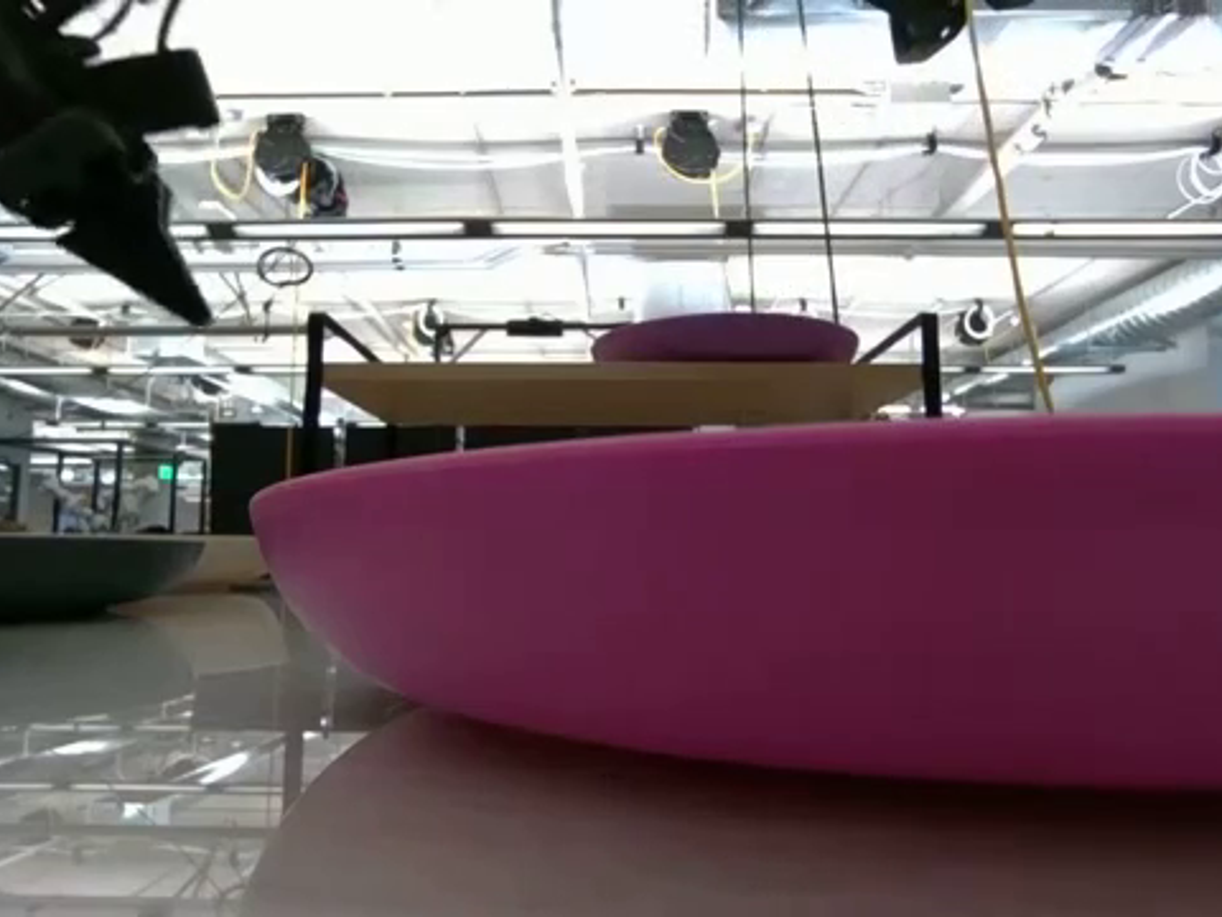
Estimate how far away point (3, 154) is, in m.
0.35
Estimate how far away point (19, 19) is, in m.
0.40
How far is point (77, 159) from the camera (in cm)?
35.6
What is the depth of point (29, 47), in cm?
40.2
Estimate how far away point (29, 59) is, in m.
0.40
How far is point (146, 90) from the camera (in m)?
0.42
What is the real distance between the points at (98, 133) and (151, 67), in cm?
8.5
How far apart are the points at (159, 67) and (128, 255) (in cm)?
9.6
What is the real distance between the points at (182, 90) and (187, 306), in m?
0.11
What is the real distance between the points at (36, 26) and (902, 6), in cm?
42.3
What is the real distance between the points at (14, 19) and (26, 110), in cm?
4.5
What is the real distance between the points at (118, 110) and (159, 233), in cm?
6.1
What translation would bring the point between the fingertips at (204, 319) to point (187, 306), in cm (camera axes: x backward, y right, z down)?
1.1, -0.4, -0.5
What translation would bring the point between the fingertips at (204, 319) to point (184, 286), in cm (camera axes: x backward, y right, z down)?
1.5, -0.4, -1.5
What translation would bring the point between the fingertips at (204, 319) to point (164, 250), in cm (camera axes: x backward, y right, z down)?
2.6, -0.9, -3.2
